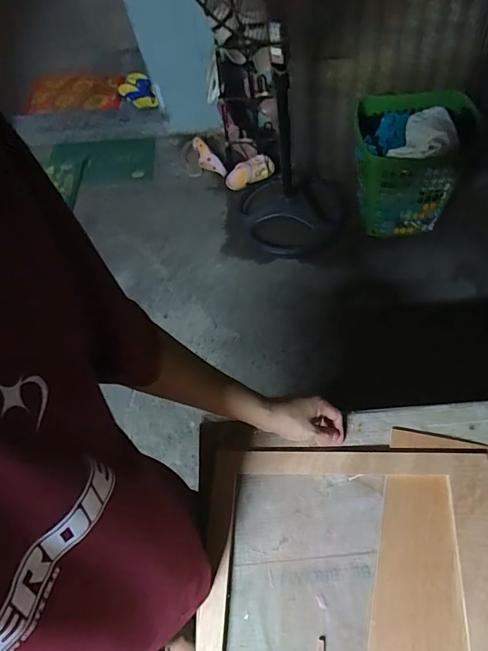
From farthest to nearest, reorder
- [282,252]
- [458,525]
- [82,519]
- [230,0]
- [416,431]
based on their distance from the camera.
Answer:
[282,252] > [230,0] > [416,431] > [458,525] > [82,519]

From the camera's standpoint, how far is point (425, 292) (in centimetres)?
157.3

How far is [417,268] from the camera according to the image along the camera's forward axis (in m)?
1.601

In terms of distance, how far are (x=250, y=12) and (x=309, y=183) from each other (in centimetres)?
61.8

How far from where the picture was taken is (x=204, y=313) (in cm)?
173.7

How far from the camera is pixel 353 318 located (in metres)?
1.619

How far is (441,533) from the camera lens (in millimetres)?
495

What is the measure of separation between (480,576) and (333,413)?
0.291 meters

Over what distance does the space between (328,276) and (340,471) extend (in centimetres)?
117.6

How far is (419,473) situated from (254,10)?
1.478 metres

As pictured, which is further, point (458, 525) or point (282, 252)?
point (282, 252)

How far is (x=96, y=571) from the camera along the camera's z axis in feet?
1.052

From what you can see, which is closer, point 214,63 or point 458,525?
point 458,525

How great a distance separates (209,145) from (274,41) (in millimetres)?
827

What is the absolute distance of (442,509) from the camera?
1.669 ft

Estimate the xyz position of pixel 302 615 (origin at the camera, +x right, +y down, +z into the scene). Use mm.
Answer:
(79, 387, 483)

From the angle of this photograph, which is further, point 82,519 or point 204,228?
point 204,228

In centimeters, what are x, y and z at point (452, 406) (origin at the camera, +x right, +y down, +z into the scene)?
(33.8, 13.2, 59.2)

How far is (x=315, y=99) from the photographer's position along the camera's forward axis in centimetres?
153.0

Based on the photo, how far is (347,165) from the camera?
1.658 metres

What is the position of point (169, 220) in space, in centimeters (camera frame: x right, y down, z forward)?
(-30.6, -44.8, 198.7)

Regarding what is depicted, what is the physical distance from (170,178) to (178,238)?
32.2 cm

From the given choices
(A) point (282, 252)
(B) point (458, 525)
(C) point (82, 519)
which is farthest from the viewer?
(A) point (282, 252)
